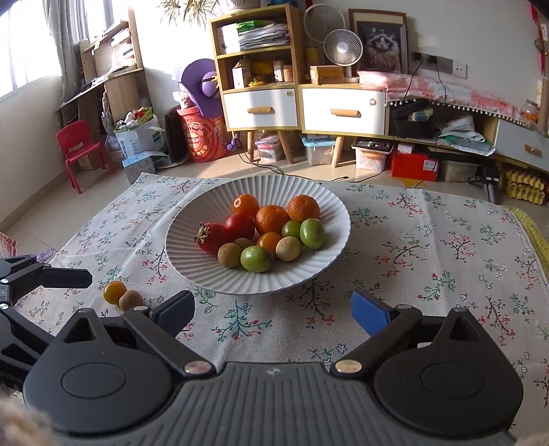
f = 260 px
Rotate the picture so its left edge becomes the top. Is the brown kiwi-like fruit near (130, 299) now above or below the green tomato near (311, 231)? above
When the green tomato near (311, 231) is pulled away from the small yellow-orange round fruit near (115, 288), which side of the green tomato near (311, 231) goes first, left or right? right
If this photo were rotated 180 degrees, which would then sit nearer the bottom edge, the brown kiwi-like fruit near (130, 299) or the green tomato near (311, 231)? the green tomato
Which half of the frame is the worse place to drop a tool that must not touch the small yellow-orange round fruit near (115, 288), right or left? left
